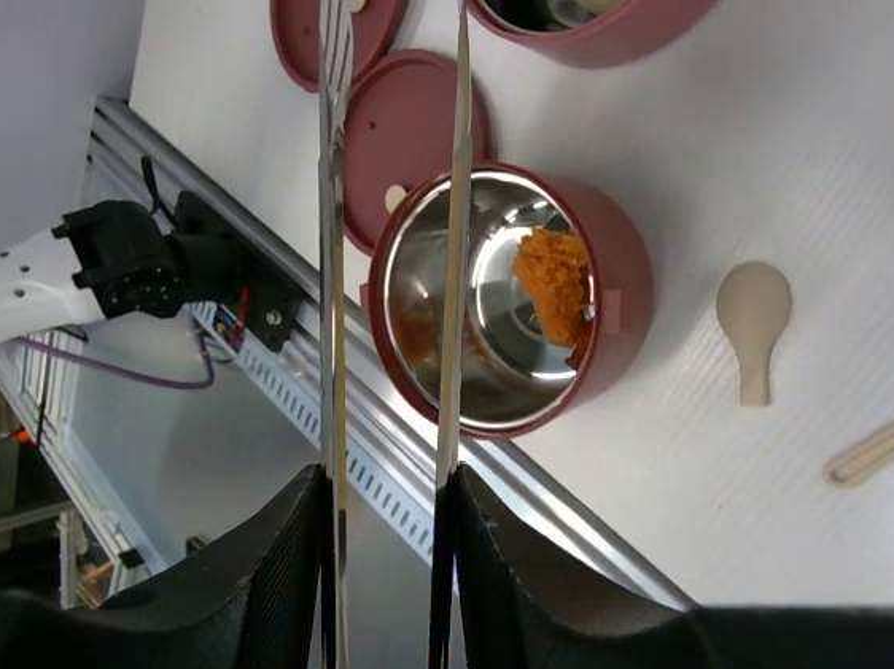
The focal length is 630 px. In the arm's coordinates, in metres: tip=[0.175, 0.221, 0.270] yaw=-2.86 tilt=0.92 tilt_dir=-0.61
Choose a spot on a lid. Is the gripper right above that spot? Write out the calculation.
Lid: at (400, 118)
Where the gripper would land: (690, 352)
Gap right in the image ≈ -0.211 m
Gap up in the image ≈ 0.148 m
Image right, in the arm's axes = (cos(yaw), sin(yaw)) = (cos(-2.86), sin(-2.86)) = (-0.961, -0.278)
Image up, in the arm's axes = (-sin(yaw), cos(yaw)) = (0.278, -0.961)
Move = gap right · image right + gap up · image up = -0.211 · (-0.961, -0.278) + 0.148 · (0.278, -0.961) = (0.244, -0.084) m
New position = tip + move = (0.175, 0.221) + (0.244, -0.084) = (0.419, 0.137) m
Length of the move = √(0.244² + (-0.084)²) = 0.258 m
Lined up (within 0.02 m)? 0.258 ≥ 0.02, so no
